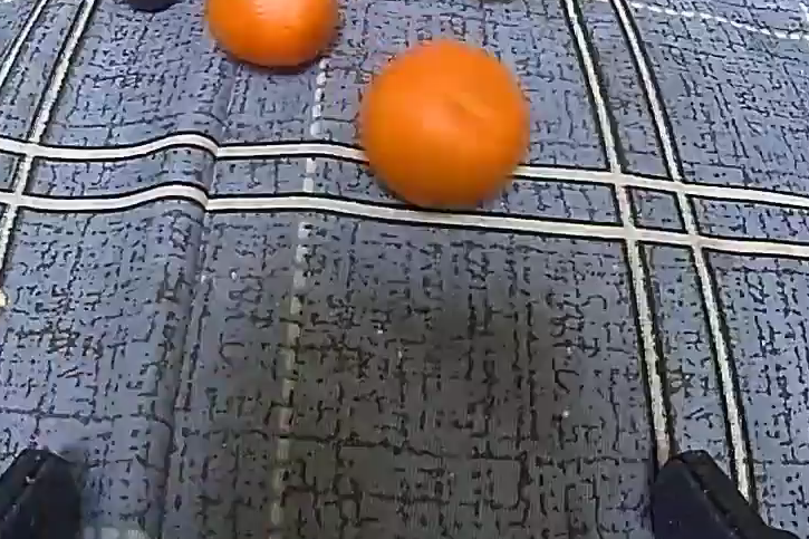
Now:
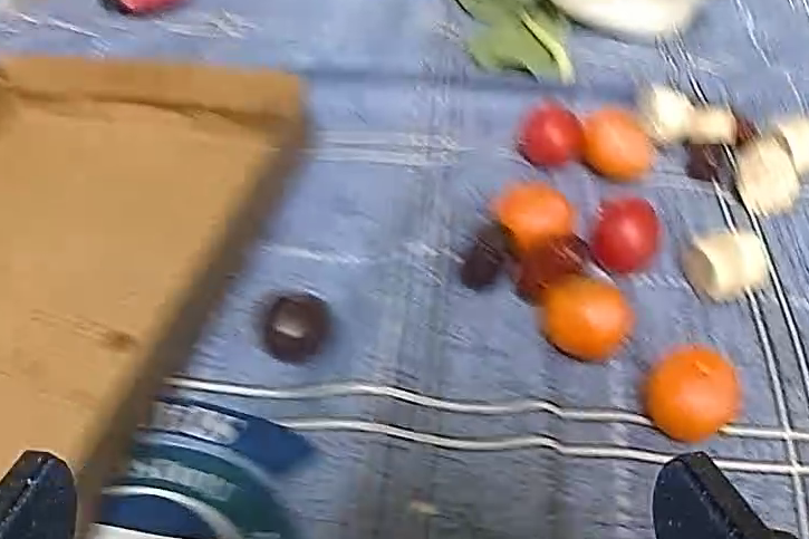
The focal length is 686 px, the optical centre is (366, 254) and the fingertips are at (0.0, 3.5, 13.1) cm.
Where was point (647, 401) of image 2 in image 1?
[363, 125]
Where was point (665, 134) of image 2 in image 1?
out of view
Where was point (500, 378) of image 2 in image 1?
[143, 111]
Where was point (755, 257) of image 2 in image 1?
out of view
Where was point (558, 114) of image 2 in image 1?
out of view
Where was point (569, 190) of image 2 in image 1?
out of view
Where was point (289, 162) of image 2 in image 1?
out of view
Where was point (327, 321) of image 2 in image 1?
out of view
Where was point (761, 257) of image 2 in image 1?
out of view
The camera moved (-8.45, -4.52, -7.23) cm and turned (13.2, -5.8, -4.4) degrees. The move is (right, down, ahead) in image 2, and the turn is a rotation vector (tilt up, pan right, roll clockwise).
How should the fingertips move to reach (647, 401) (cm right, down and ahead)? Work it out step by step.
Match in image 1: (363, 125)
Lens distortion: too large to triangulate
Depth by eye ~ 21.8 cm
Right of the camera ~ 9.7 cm
Down from the camera ~ 5.0 cm
From the fingertips = (right, down, depth) - fingertips = (9.7, 5.0, 21.8) - (0.0, 3.5, 13.1) = (9.7, 1.5, 8.7) cm
Between the fingers? no
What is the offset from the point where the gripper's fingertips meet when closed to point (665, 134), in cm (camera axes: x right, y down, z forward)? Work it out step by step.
Match in image 1: out of view, so can't triangulate
Depth by eye ~ 32.7 cm
Right of the camera ~ 15.5 cm
Down from the camera ~ -6.2 cm
From the fingertips = (right, down, depth) - fingertips = (15.5, -6.2, 32.7) - (0.0, 3.5, 13.1) = (15.5, -9.7, 19.6) cm
Between the fingers? no
